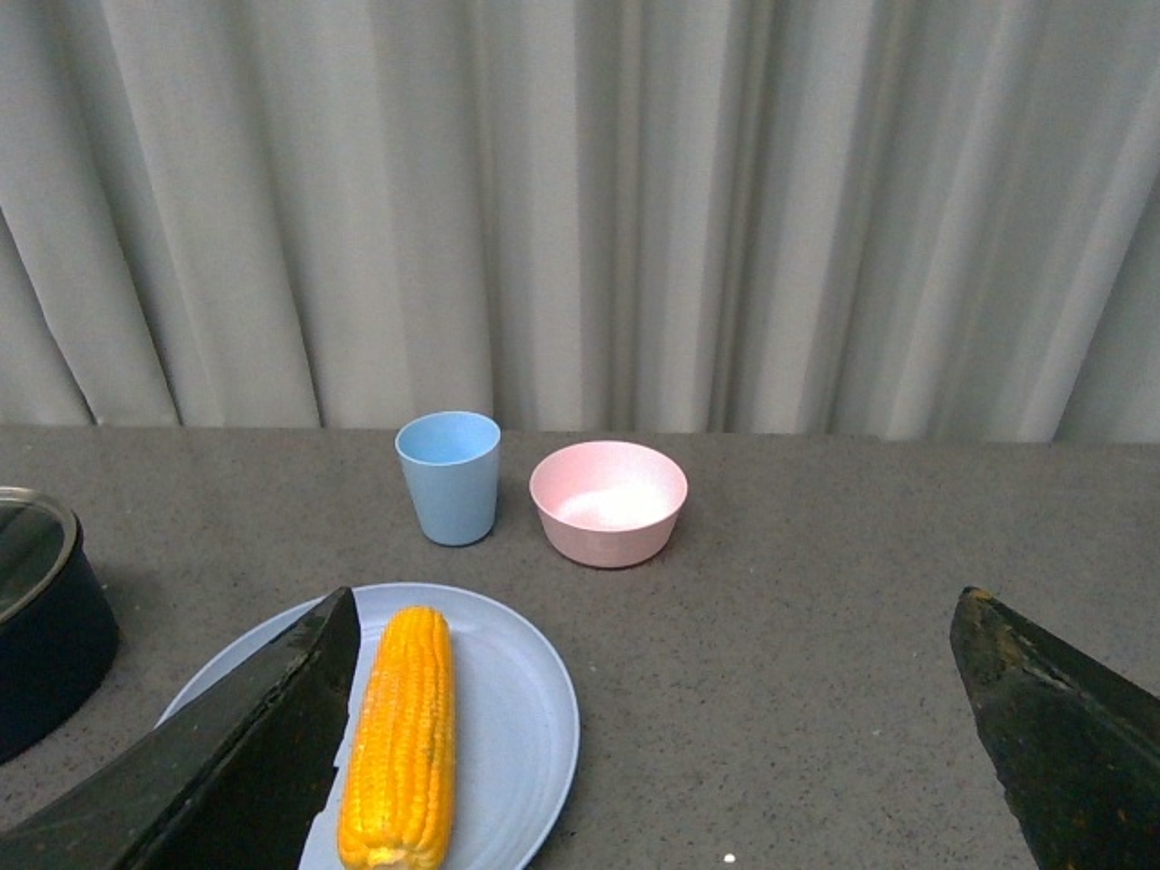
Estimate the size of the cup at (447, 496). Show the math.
Real span ≈ 10.4 cm
Edge pixels: (447, 412), (447, 544)
Span in the image = 544 - 412 = 132 px
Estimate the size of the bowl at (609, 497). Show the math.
Real span ≈ 11.2 cm
Edge pixels: (537, 503), (682, 503)
Span in the image = 682 - 537 = 145 px
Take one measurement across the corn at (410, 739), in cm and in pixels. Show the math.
Real span ≈ 4.8 cm
Edge pixels: (357, 735), (454, 744)
Span in the image = sqrt((454 - 357)^2 + (744 - 735)^2) = 97 px
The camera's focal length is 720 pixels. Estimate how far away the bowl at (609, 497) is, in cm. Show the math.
Depth = focal length * real span / span in the image = 720 * 11.2 / 145 = 55.6 cm
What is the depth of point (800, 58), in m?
0.572
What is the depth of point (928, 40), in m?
0.569
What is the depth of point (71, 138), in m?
0.576
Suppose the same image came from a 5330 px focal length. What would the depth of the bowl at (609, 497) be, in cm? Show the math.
Depth = focal length * real span / span in the image = 5330 * 11.2 / 145 = 411.7 cm
